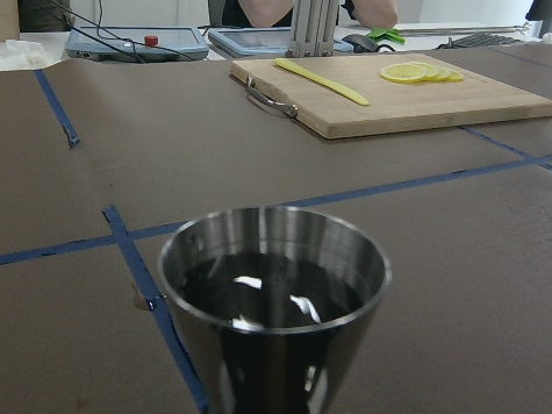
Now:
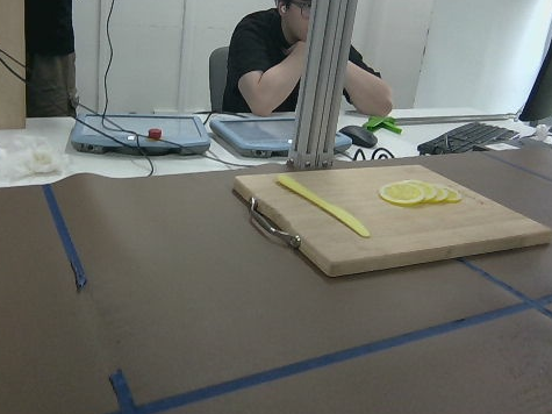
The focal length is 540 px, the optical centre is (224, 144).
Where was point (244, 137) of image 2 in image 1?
[244, 45]
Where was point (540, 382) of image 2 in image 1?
[540, 218]
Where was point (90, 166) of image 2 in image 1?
hidden
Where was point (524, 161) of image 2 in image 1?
[531, 54]
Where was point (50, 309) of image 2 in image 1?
[42, 162]
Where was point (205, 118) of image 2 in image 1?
[203, 31]
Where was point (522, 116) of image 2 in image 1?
[529, 15]
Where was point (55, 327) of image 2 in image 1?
[47, 175]
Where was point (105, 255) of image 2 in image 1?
[98, 122]
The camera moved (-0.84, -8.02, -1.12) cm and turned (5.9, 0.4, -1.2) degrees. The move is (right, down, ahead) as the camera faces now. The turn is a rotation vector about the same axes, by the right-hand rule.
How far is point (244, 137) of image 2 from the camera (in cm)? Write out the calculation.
Same point in image 1: (244, 45)
Lens distortion: small
With the camera's turn undone = (244, 45) rotated by (-5.9, -0.4, 1.2) degrees = (241, 102)
Shift in y = 102 − 137 = -35 px
Pixels from centre = 102 − 144 = -42 px
Depth = (focal length × move down − pixels from centre × move ahead) ÷ shift = (540 × (-8.02) − (-42) × (-1.12)) ÷ (-35) = (-4330.8 − 47.04) ÷ (-35) = -4377.84 ÷ (-35) = 125.1 cm
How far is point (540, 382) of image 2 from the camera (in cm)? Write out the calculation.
Same point in image 1: (540, 218)
Lens distortion: small
With the camera's turn undone = (540, 218) rotated by (-5.9, -0.4, 1.2) degrees = (539, 282)
Shift in y = 282 − 382 = -100 px
Pixels from centre = 282 − 144 = 138 px
Depth = (focal length × move down − pixels from centre × move ahead) ÷ shift = (540 × (-8.02) − 138 × (-1.12)) ÷ (-100) = (-4330.8 − (-154.56)) ÷ (-100) = -4176.24 ÷ (-100) = 41.8 cm
